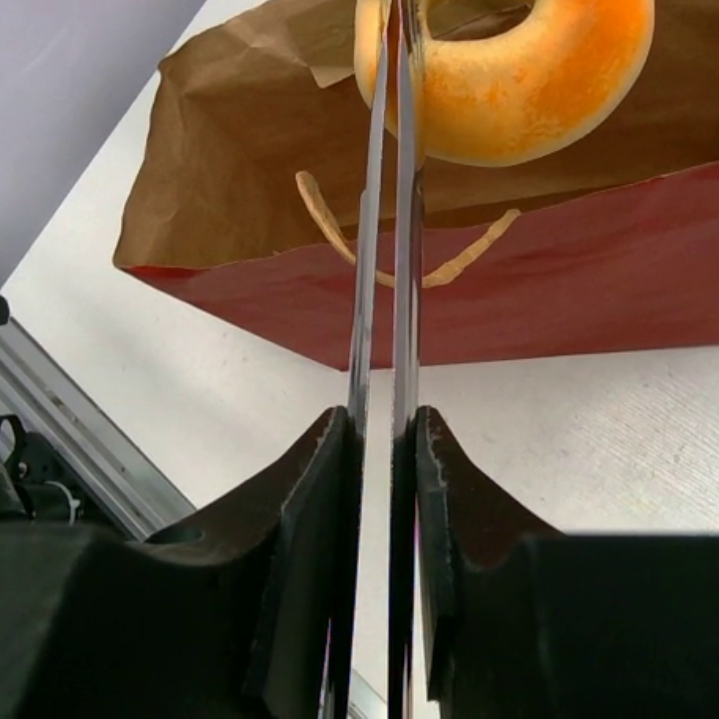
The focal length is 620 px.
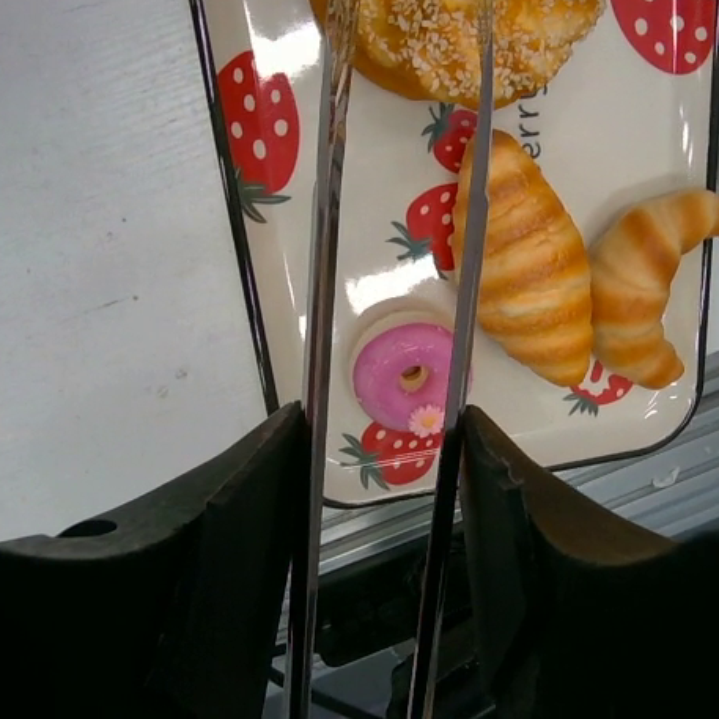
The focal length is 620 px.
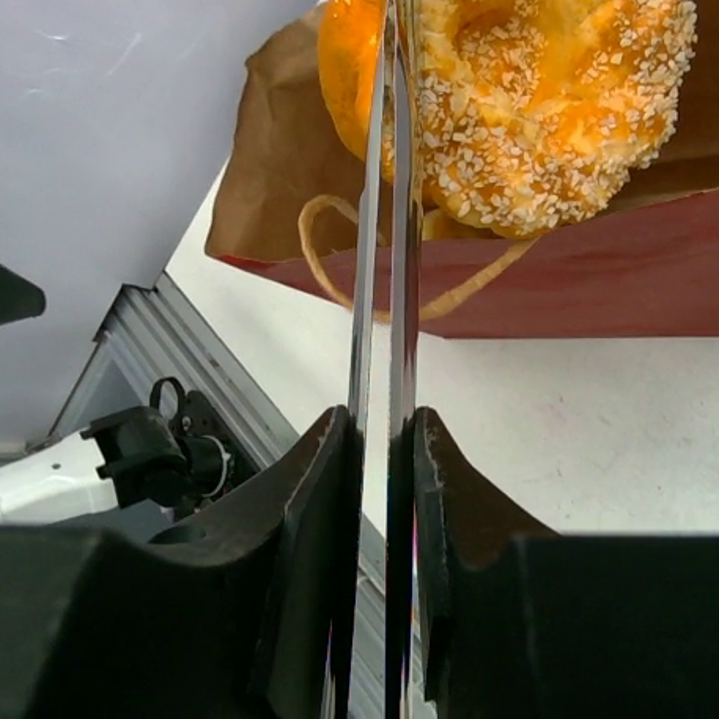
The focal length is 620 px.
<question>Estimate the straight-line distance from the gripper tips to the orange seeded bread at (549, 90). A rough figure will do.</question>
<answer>5 in, roughly.</answer>
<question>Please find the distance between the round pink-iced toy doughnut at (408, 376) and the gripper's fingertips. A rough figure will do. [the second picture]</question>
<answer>7 in in a straight line.</answer>
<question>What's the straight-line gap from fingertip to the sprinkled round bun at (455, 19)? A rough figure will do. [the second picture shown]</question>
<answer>Looks like 7 in.</answer>
